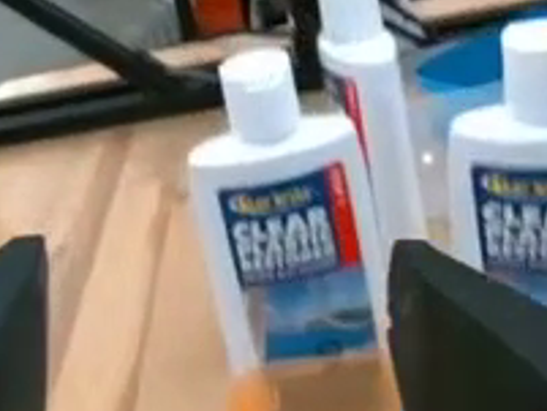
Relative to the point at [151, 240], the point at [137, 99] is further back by eighteen centimetres.
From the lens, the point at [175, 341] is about forty-nine centimetres away.
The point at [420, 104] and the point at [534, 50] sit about twenty-two centimetres from each other.
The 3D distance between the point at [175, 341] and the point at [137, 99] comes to thirty-four centimetres.
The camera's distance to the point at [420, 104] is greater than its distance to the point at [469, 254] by seventeen centimetres.
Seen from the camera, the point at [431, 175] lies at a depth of fifty-four centimetres.
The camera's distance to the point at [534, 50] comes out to twenty-nine centimetres.
